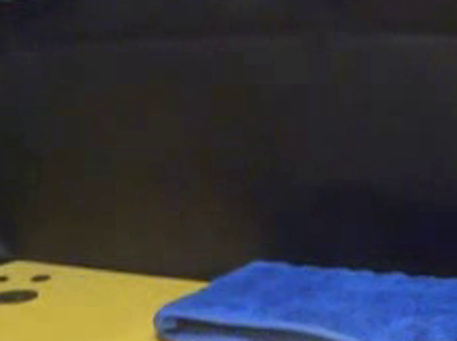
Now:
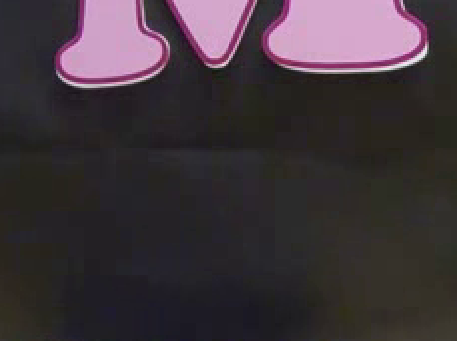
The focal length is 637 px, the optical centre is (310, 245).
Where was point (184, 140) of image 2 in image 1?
[420, 26]
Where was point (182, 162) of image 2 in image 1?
[423, 52]
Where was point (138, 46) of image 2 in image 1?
out of view
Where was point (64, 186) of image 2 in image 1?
[278, 78]
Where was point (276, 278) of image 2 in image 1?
out of view
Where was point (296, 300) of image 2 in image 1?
out of view
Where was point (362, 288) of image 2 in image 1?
out of view
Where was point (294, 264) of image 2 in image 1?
out of view
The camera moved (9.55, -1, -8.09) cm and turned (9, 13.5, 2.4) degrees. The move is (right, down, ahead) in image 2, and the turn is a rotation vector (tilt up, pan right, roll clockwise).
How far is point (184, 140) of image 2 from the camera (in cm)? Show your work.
Same point in image 1: (420, 26)
Lens distortion: too large to triangulate
Depth ≈ 63.8 cm
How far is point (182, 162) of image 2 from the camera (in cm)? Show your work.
Same point in image 1: (423, 52)
Lens distortion: too large to triangulate
Depth ≈ 64.4 cm
